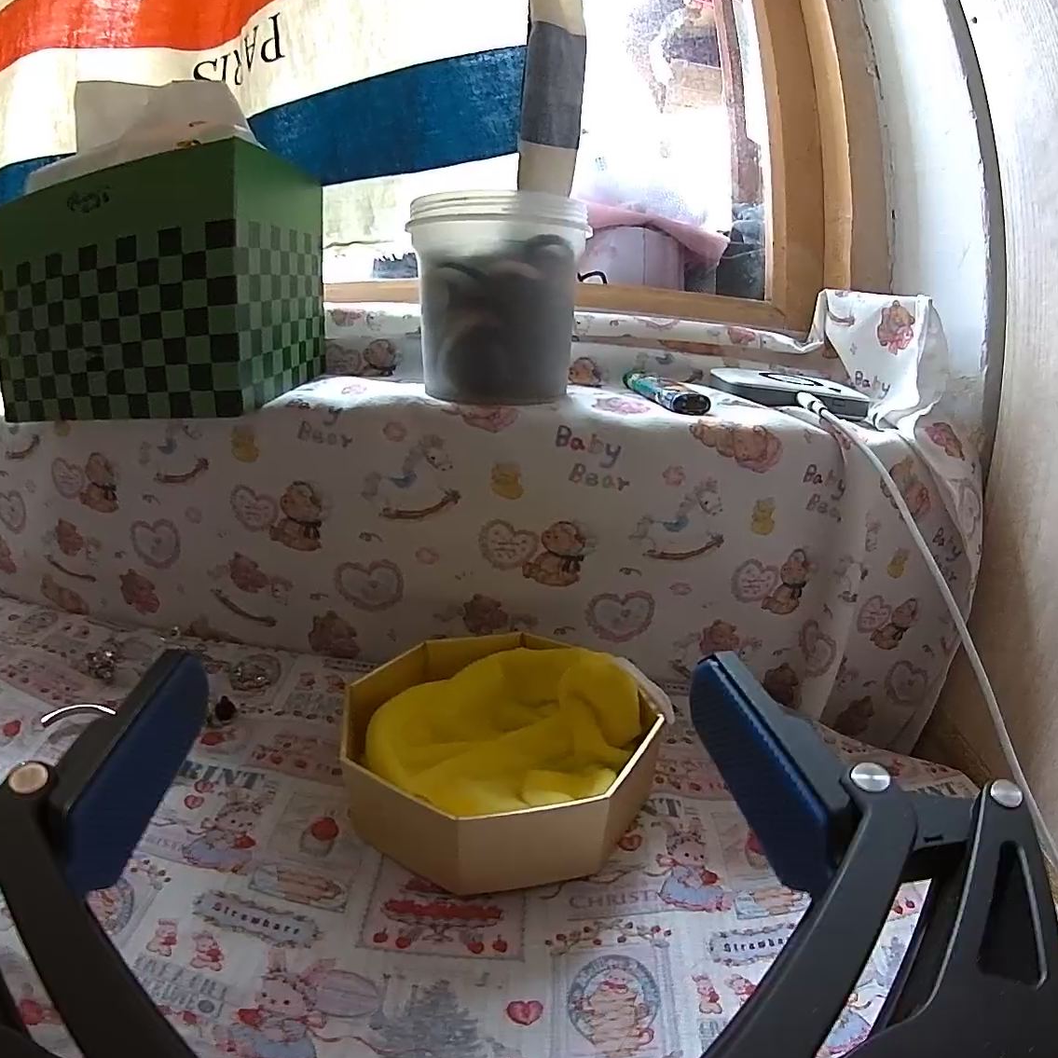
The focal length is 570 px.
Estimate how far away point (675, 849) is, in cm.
17.2
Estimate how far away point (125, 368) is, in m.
0.249
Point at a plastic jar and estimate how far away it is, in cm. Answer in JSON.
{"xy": [499, 257], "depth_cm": 25.6}
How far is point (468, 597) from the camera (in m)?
0.292
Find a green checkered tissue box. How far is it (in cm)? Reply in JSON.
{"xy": [162, 282], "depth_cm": 23.2}
